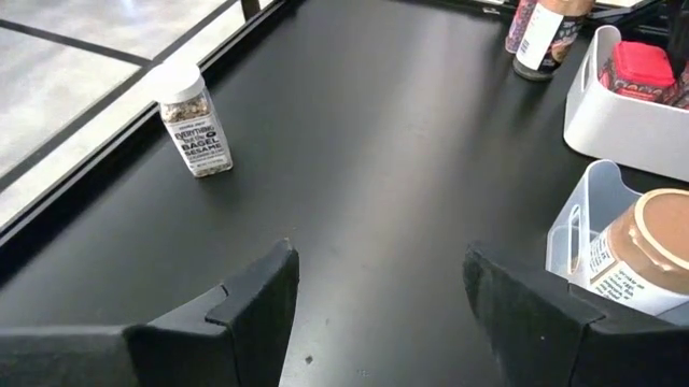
To narrow the gap between the tan-lidded spice jar at x=637, y=273 and the white-capped jar at x=176, y=80 by nudging only the white-capped jar at x=176, y=80, which side of the white-capped jar at x=176, y=80 do you touch, left or right, in the camera's view?
A. right
B. left
B

Picture a shutter sliding up over the image from the bottom. Which gets covered first: the white-capped jar at x=176, y=80 or the tan-lidded spice jar at x=637, y=273?
A. the white-capped jar
B. the tan-lidded spice jar
B

Which direction, right or left, do you sweep the tan-lidded spice jar at x=637, y=273 to get it farther from the gripper, as the camera sees it?
A. right
B. left
A

If the camera turned toward the white-capped jar at x=176, y=80 and badly overshot, from which edge of the view would the white-capped jar at x=176, y=80 leave, left or right?
A. left
B. right
B

Would the white-capped jar at x=176, y=80 lead if the white-capped jar at x=176, y=80 and the tan-lidded spice jar at x=637, y=273 got reeled in toward the camera together?
A. no
B. yes
A

